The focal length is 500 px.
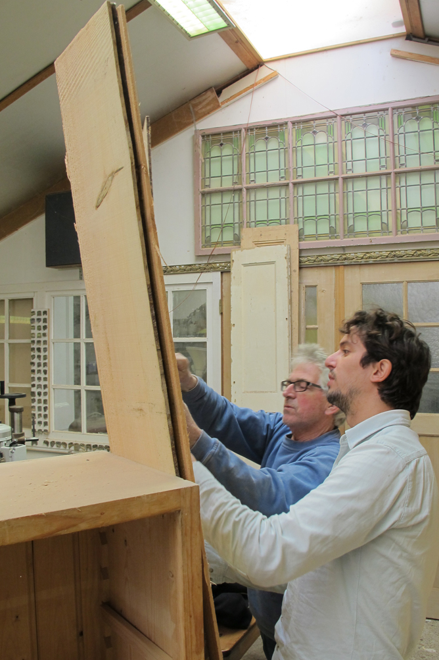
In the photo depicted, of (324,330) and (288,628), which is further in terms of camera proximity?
(324,330)

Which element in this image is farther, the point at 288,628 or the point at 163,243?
the point at 163,243

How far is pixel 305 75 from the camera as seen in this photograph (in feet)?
10.8

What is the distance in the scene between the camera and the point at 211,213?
3.46 m

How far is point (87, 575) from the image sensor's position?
85 cm

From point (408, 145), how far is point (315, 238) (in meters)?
0.78

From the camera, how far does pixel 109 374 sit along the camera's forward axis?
83 cm

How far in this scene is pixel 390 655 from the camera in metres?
0.91

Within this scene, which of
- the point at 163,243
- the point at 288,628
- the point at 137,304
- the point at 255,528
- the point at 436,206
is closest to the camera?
the point at 137,304

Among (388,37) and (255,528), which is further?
(388,37)

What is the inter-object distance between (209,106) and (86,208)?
3.04 m

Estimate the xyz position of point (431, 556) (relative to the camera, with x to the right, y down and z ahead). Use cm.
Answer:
(43, 46, 99)

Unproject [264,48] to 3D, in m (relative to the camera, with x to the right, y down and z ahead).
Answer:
(0.30, -1.86, 3.33)

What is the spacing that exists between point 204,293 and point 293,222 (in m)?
0.76

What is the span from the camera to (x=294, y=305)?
3187mm

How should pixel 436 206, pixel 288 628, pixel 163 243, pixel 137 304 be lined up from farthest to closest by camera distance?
1. pixel 163 243
2. pixel 436 206
3. pixel 288 628
4. pixel 137 304

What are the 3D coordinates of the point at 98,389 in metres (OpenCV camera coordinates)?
(-0.93, 0.46, 3.81)

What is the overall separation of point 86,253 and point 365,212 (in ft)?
8.62

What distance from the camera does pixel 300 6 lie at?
2999mm

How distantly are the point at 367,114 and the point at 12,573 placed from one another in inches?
126

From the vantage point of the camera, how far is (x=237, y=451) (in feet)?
6.27

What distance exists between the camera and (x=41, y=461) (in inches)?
30.8

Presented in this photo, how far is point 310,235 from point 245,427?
1758 millimetres
